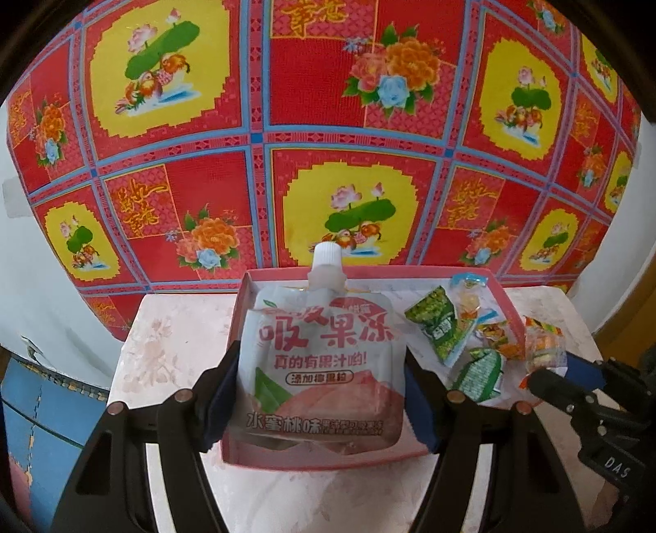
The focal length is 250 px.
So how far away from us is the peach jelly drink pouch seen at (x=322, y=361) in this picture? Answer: about 95 millimetres
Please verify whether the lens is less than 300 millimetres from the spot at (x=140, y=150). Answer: yep
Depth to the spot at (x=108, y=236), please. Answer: about 182 millimetres
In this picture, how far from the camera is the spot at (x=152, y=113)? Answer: about 119 millimetres
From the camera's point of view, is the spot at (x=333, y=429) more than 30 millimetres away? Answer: yep
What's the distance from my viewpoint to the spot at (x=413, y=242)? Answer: about 229 millimetres
